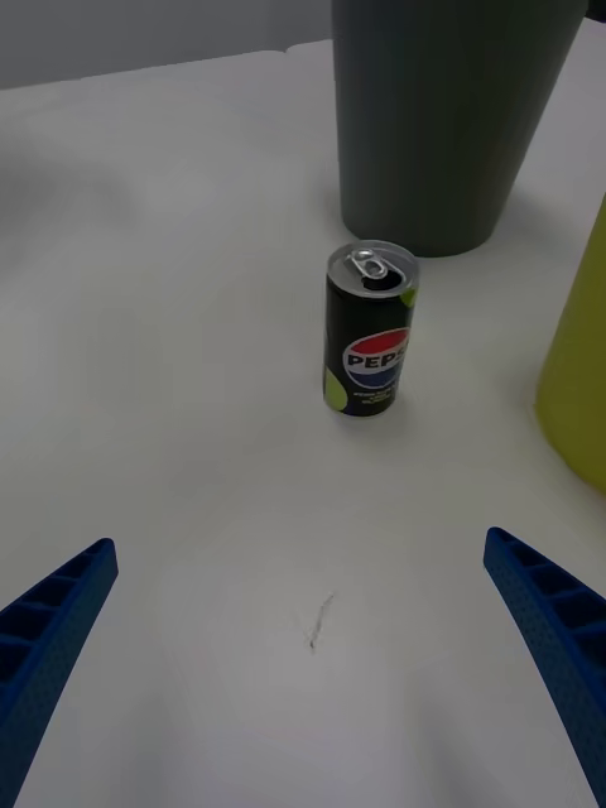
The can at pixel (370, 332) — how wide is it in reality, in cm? 4.9
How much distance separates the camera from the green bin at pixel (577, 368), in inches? 11.0
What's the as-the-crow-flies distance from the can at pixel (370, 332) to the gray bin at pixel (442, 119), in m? 0.200
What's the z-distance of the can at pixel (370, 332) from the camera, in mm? 275
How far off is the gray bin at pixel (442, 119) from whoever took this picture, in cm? 35.8
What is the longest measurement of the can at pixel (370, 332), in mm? 111
